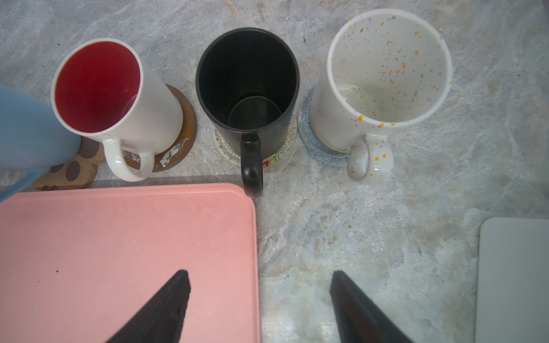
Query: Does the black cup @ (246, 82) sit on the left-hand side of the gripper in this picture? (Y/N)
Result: Y
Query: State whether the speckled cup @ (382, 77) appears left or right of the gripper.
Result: Hmm, right.
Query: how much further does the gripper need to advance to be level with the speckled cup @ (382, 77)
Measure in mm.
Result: Looks like 160 millimetres.
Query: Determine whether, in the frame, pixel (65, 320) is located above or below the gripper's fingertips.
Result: Pixel (65, 320) appears below the gripper's fingertips in the frame.
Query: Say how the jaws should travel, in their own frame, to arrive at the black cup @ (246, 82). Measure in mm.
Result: Using the gripper's own axes, the move from the fingertips to the black cup @ (246, 82) is 19 millimetres left, 75 millimetres up and 173 millimetres forward.
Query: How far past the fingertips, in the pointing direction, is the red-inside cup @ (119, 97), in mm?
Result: About 181 millimetres.
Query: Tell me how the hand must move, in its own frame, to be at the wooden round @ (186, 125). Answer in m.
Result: Measured from the fingertips in the gripper frame, the wooden round @ (186, 125) lies 0.100 metres left, 0.027 metres up and 0.185 metres forward.
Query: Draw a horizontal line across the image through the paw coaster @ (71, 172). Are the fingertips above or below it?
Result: In the image, the fingertips are below the paw coaster @ (71, 172).
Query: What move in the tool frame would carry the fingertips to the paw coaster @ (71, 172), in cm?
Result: Using the gripper's own axes, the move from the fingertips to the paw coaster @ (71, 172) is 25.7 centimetres left, 2.8 centimetres down and 16.5 centimetres forward.
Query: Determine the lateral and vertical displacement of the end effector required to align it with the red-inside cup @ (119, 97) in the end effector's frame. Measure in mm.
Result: Move the gripper 175 millimetres left and 59 millimetres up.
